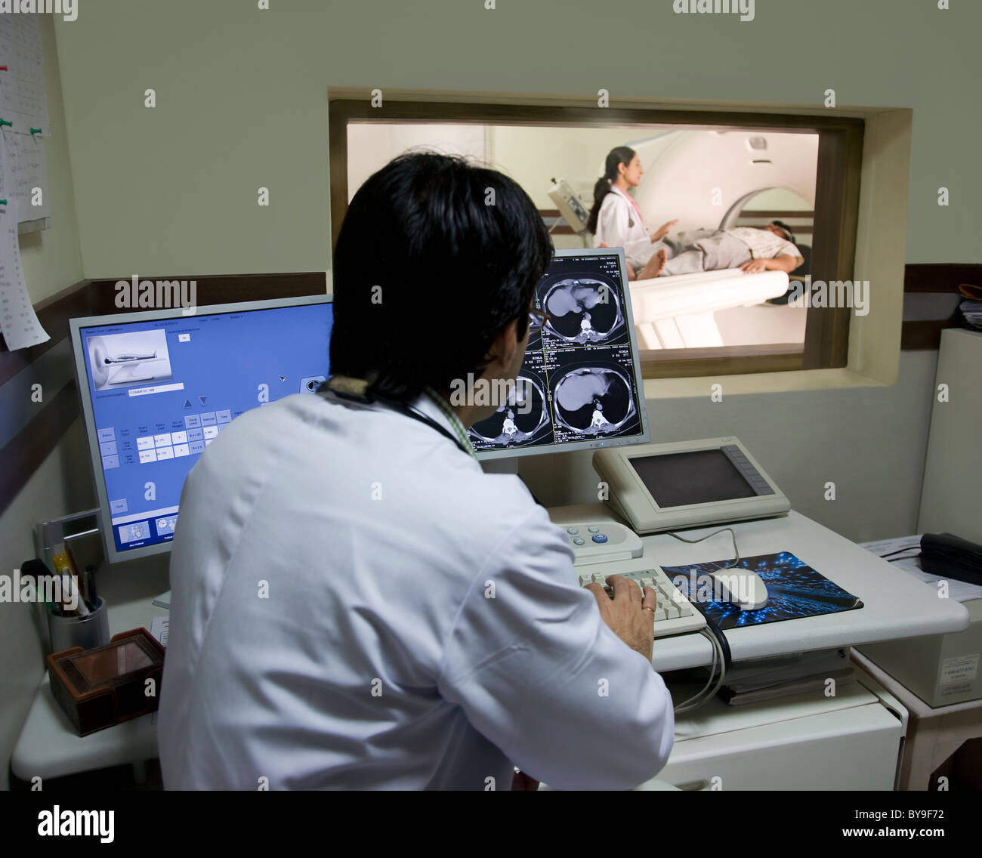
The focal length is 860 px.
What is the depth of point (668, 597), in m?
1.44
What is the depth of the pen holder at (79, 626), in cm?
126.9
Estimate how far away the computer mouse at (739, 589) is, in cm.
149.2
